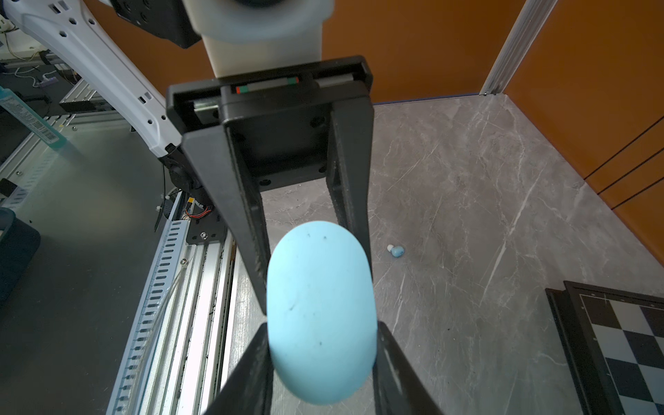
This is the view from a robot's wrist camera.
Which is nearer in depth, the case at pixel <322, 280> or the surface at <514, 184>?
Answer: case at pixel <322, 280>
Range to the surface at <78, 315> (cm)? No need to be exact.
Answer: 37
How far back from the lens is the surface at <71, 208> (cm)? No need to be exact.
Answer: 48
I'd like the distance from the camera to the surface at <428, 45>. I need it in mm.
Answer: 601
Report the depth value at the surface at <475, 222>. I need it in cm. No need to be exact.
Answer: 44
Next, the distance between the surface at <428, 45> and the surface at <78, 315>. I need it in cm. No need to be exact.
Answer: 89
